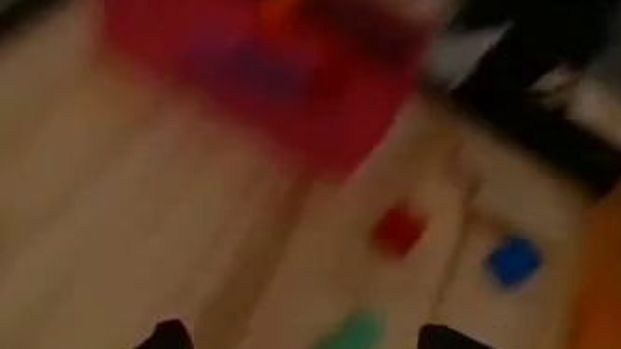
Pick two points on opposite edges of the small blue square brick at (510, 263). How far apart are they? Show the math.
Actual size: about 4.0 cm
Endpoints: (496, 278), (531, 243)
Apparent size = sqrt((531 - 496)^2 + (278 - 243)^2) = 49 px
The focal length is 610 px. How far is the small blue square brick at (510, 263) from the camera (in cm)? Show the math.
Depth = focal length * actual size / apparent size = 610 * 4.0 / 49 = 49.8 cm
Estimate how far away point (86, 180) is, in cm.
42.1
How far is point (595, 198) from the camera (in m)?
0.586
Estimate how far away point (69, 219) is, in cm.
40.1
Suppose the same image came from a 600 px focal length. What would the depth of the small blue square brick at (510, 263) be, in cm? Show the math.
Depth = focal length * actual size / apparent size = 600 * 4.0 / 49 = 49.0 cm
